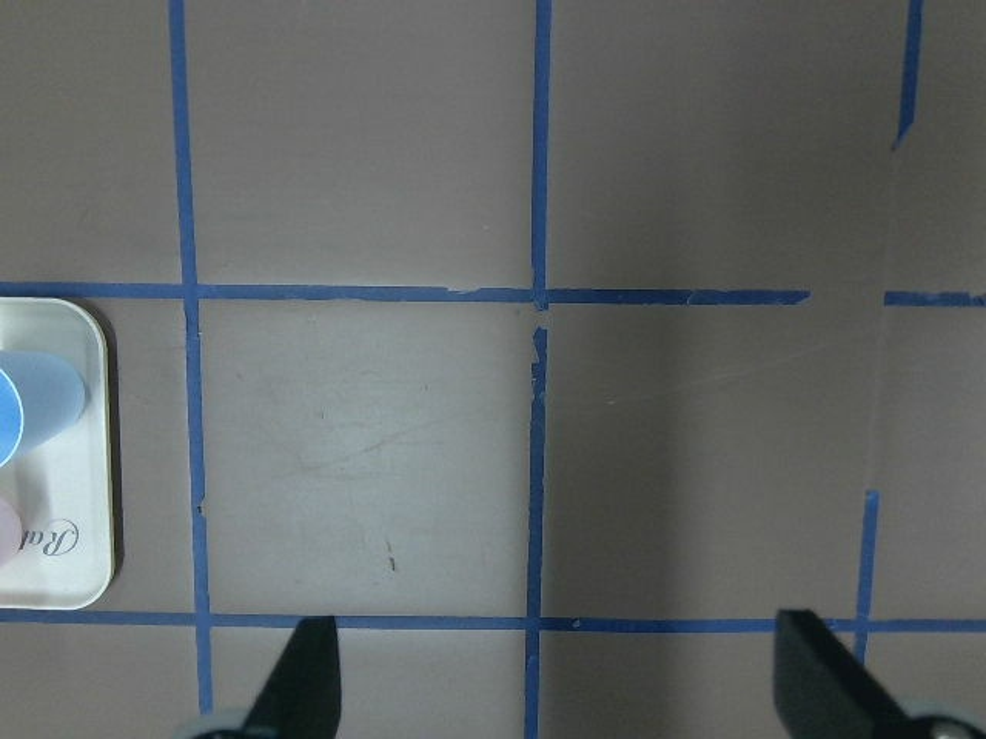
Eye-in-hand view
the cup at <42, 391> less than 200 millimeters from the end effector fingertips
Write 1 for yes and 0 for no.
0

